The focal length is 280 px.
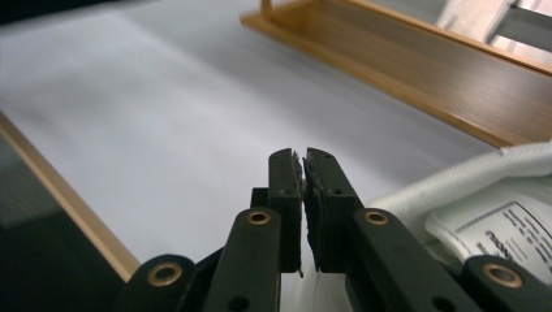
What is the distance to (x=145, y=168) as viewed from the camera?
0.730 feet

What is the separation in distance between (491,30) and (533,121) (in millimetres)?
1621

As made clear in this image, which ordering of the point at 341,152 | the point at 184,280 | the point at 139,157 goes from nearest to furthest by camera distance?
the point at 184,280 < the point at 139,157 < the point at 341,152

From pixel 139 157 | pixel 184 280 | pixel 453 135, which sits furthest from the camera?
pixel 453 135

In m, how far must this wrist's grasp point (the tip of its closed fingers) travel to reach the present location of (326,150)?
0.146

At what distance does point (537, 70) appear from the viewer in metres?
0.385

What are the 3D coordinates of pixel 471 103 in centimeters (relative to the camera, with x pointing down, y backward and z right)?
(-5.9, -31.6, 22.1)

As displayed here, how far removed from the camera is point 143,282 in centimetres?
5.4

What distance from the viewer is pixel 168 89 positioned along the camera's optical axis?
290mm

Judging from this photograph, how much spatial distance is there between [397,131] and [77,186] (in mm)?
280

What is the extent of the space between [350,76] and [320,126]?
10.4 cm

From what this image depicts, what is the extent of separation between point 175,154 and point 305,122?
0.123 metres

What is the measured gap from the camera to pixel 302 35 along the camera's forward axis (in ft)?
1.266

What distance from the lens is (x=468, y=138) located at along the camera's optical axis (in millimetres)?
283

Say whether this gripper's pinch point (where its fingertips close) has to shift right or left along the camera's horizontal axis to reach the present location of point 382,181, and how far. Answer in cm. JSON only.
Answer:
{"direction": "right", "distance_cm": 8.0}

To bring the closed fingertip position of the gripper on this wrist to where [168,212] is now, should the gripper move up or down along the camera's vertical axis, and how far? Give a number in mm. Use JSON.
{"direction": "down", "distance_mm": 34}

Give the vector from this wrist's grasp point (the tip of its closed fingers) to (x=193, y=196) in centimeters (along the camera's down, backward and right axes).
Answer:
(2.4, -9.7, -7.0)

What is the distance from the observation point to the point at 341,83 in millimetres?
326

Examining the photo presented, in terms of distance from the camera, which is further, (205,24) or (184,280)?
(205,24)

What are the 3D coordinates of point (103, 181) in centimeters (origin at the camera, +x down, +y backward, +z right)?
(1.9, -21.1, -12.9)

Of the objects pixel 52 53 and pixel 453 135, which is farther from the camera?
pixel 52 53

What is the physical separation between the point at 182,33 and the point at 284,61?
0.143m

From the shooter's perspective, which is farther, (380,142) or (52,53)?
(52,53)

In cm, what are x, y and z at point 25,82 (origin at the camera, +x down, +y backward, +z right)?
(-7.2, -27.8, -24.7)

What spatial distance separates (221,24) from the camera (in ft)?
1.306

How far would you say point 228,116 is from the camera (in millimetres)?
271
